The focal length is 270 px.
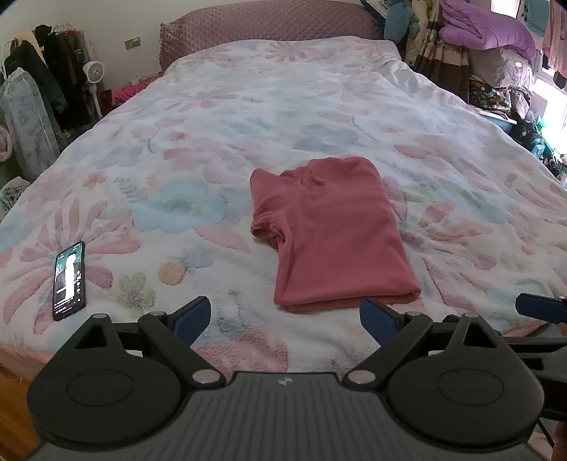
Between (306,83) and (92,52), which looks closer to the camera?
(306,83)

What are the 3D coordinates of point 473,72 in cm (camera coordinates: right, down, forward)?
(133.0, -114.3, 121.9)

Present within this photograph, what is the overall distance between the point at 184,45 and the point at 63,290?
216.7 centimetres

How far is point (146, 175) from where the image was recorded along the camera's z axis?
1.745 ft

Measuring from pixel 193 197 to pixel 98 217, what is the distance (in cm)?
21.1

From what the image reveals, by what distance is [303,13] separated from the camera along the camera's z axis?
4.931 ft

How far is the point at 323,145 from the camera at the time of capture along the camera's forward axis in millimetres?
605

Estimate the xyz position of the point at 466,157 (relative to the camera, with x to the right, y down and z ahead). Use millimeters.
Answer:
(488, -209, 560)

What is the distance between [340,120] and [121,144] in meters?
0.675

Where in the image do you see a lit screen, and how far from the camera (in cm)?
[68,279], 32.6 cm

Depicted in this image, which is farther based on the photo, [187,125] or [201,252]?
[187,125]

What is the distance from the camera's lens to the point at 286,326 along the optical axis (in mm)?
283

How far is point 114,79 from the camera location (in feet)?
6.417

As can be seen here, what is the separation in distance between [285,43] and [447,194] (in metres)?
1.687

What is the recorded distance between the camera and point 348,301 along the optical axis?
300mm

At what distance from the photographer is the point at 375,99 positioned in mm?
845

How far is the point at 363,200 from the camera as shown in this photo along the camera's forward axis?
1.242ft

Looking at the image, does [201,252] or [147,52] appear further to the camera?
[147,52]
